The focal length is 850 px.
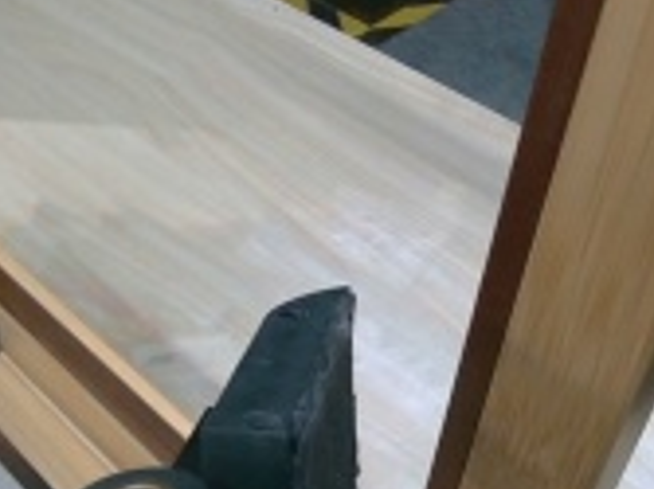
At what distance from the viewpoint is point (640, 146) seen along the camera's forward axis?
69 millimetres

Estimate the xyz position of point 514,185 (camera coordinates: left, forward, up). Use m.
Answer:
(-0.018, 0.080, 0.006)

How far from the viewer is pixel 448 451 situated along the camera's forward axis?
0.11m

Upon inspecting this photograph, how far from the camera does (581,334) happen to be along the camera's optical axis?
0.08 metres

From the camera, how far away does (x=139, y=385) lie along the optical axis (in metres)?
0.21

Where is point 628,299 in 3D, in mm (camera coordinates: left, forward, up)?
(-28, 75, -5)

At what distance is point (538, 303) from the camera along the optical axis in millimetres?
82

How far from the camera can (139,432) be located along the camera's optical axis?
202 millimetres

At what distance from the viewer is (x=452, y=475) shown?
0.376 ft

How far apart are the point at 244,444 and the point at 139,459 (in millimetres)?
141

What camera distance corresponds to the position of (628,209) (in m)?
0.07

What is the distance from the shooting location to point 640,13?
0.216ft

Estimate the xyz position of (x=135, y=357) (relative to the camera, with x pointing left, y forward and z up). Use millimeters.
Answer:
(44, 207, -27)
